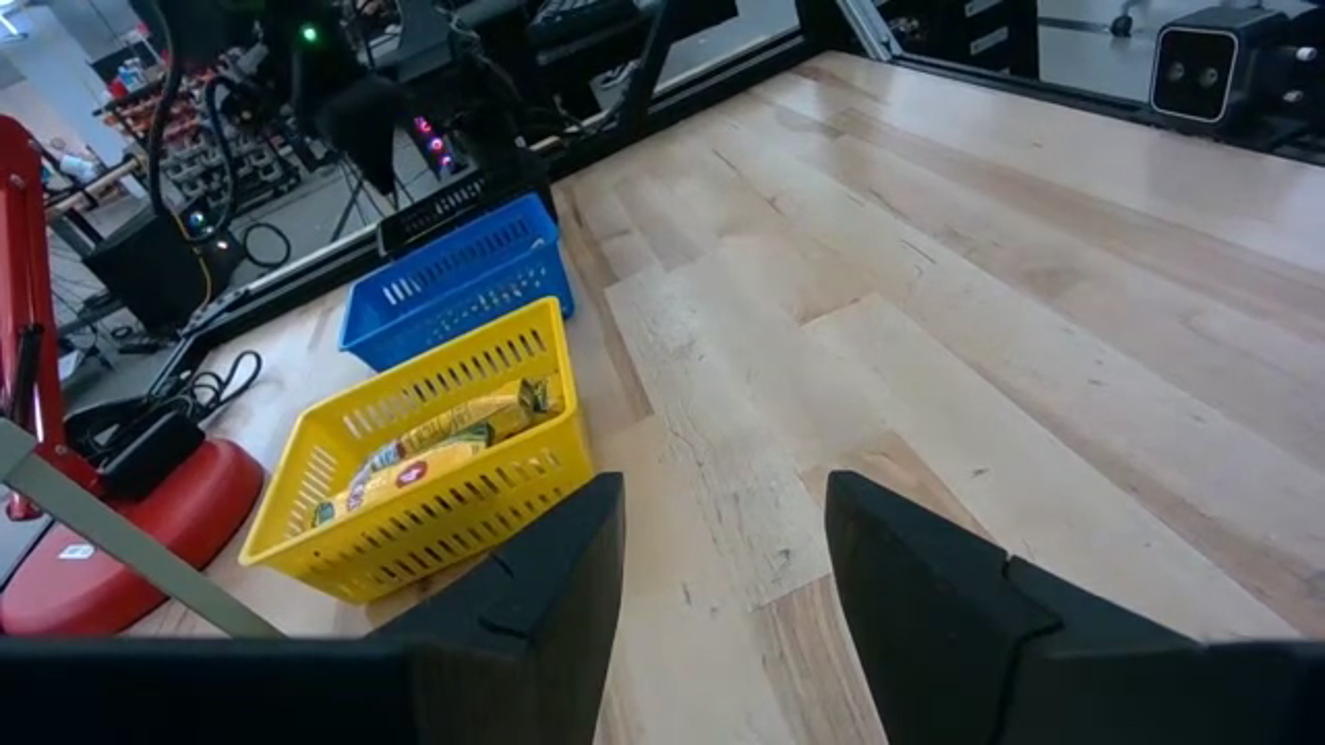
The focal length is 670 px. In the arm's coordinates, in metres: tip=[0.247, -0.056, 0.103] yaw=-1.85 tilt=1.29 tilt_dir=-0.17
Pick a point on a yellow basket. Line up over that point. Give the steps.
Yellow basket: pixel (425, 481)
Where the gripper would land: below the image
Error right in the image: about -0.143 m
Error up in the image: about 0.114 m
Image right, in the arm's axes = (cos(yaw), sin(yaw)) = (cos(-1.85), sin(-1.85)) = (-0.276, -0.961)
Image up, in the arm's axes = (-sin(yaw), cos(yaw)) = (0.961, -0.276)
Move = error right * image right + error up * image up = -0.143 * (-0.276, -0.961) + 0.114 * (0.961, -0.276) = (0.149, 0.106) m
Goal = tip + move = (0.247, -0.056) + (0.149, 0.106) = (0.396, 0.050) m
Distance to move = sqrt(0.149^2 + 0.106^2) = 0.183 m
Already lined up (within 0.02 m)? 0.183 >= 0.02, so no
